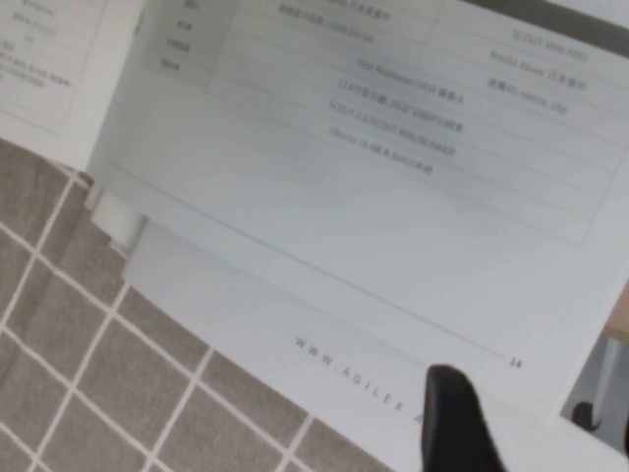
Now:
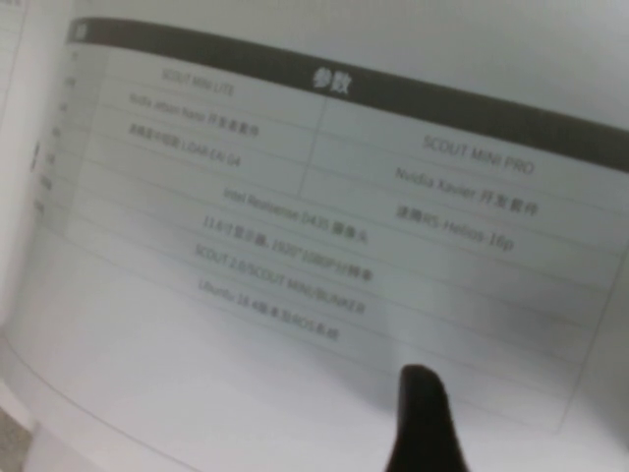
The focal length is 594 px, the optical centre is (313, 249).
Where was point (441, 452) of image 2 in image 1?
on the gripper
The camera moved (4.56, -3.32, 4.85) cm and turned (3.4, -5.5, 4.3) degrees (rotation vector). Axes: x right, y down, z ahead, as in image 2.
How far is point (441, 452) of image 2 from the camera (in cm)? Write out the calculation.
Match in image 1: it moves with the camera, so can't triangulate
Depth by eye: about 8.6 cm
